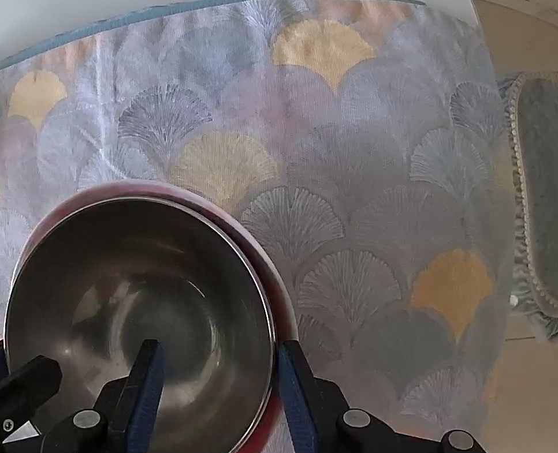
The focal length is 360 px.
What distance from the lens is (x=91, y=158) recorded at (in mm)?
189

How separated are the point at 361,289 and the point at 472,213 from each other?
0.076 metres

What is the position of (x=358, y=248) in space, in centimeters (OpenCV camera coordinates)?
(4.1, 1.1, 18.1)

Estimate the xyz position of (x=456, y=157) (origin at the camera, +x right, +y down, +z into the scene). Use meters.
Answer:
(0.099, -0.039, 0.178)

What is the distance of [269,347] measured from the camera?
0.119 meters

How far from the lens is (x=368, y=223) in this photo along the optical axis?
180mm

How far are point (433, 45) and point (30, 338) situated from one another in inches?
10.30

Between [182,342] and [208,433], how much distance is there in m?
0.040

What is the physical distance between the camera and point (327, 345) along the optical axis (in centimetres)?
18.2

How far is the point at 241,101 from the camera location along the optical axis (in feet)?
0.600

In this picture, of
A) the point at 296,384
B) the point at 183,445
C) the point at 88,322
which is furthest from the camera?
the point at 88,322

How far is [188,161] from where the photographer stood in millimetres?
186

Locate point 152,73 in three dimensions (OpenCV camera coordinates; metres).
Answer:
(-0.069, -0.090, 0.185)

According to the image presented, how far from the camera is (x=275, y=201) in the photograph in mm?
183

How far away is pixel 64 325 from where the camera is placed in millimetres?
136

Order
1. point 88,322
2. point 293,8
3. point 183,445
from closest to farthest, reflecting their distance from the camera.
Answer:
point 183,445 → point 88,322 → point 293,8

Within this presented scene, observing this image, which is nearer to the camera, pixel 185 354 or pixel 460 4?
pixel 185 354

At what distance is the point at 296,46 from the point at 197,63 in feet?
0.180

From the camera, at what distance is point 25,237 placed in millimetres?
192

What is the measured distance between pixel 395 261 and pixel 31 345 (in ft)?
0.596

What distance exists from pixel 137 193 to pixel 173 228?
0.019m

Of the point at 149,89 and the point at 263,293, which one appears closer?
the point at 263,293

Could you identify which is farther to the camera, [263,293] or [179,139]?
[179,139]
